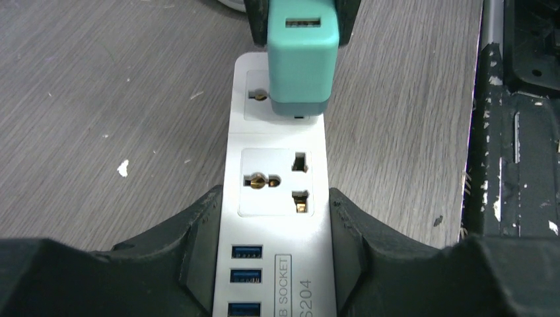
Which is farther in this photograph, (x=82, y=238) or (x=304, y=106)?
(x=82, y=238)

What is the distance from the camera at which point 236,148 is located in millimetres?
137

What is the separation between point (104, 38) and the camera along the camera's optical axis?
21.2 centimetres

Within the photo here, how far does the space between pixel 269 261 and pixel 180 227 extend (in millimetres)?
43

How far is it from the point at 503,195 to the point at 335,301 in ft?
0.407

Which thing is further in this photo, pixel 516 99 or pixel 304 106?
pixel 516 99

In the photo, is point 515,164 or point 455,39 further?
point 455,39

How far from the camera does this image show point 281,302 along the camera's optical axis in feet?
0.364

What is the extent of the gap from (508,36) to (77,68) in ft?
1.033

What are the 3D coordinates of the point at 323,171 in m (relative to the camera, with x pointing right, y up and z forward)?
(0.020, -0.005, 0.133)

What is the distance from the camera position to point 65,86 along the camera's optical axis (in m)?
0.193

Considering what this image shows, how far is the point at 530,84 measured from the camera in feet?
0.618

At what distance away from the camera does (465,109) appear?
7.44 inches

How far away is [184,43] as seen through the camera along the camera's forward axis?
210mm

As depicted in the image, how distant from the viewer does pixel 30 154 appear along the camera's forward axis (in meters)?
0.170

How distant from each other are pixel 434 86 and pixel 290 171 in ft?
0.437

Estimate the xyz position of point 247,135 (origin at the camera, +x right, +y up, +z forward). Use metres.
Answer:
(-0.016, 0.012, 0.140)

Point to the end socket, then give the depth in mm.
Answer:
(259, 97), 149 mm
